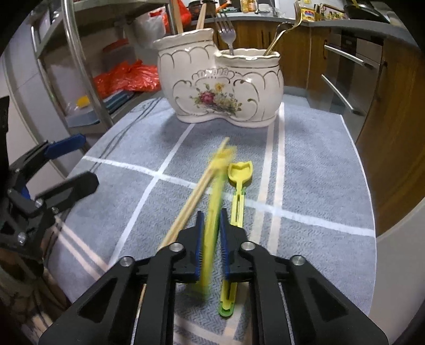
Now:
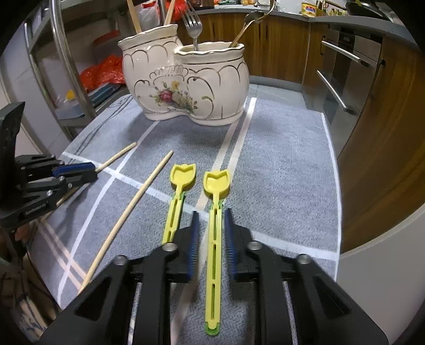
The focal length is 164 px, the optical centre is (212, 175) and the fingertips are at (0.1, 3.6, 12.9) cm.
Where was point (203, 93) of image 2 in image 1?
[249, 95]
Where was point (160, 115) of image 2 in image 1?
[196, 117]
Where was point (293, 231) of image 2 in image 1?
[342, 214]
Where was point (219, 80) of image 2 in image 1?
[264, 84]
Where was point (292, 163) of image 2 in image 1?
[328, 158]
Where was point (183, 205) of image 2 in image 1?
[244, 200]
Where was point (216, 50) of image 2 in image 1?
[260, 57]
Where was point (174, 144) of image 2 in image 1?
[219, 145]
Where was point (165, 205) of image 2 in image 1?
[225, 202]
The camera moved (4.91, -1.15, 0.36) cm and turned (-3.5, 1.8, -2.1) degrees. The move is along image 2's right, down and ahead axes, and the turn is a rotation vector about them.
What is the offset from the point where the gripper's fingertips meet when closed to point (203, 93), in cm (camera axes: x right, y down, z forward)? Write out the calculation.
Match in image 1: (249, 95)
Lens distortion: too large to triangulate
Depth by eye: about 15.7 cm
Right of the camera: about -1.0 cm
Down from the camera: about -8.6 cm
Offset = (right, down, depth) - fingertips = (-1.0, -8.6, 15.7) - (0.1, 3.6, 12.9) = (-1.1, -12.2, 2.8) cm
Between the fingers? no
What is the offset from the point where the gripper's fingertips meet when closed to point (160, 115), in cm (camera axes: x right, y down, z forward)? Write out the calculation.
Match in image 1: (196, 117)
Lens distortion: too large to triangulate
Depth by eye: about 21.6 cm
Right of the camera: about -7.6 cm
Down from the camera: about -8.6 cm
Offset = (right, down, depth) - fingertips = (-7.6, -8.6, 21.6) - (0.1, 3.6, 12.9) = (-7.7, -12.2, 8.7) cm
Between the fingers? no
